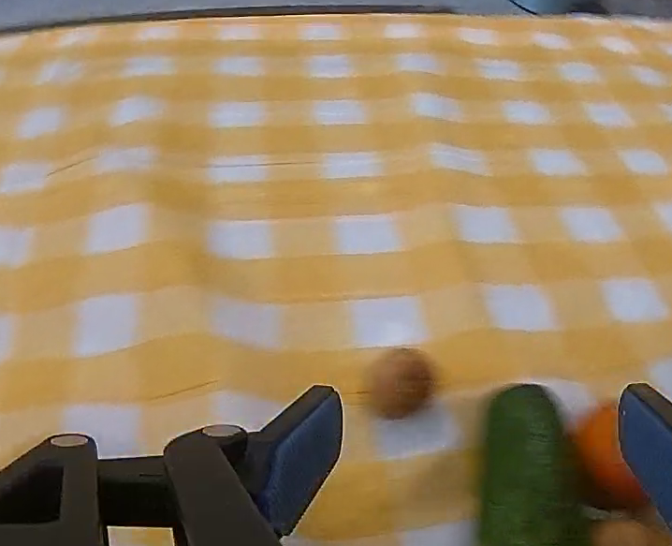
> What distance is the point at <574, 225> from the camera at, in inches? Answer in JSON.
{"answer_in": 14.1}
> From the point at <370, 231>, how far is the small brown fruit at <401, 381>, in inches? Answer in JSON.
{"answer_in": 4.2}
> So how far is the green cucumber at <527, 494> from the point at <333, 134>, in inches? Answer in JSON.
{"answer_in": 10.1}
> What is the depth separation between the green cucumber at <527, 494> and the small brown fruit at <401, 381>, the farther of the two, in inches? Answer in JSON.
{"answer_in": 1.9}
> Is the point at <124, 422> more distant from the camera than 5.9 inches? Answer in JSON.
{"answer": true}
> The point at <370, 231> — depth, in inches? Answer in JSON.
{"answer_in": 13.6}
> Measure the straight-line distance from the point at <209, 382> to the point at <574, 225>. In inches, please. Answer in JSON.
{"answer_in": 8.3}
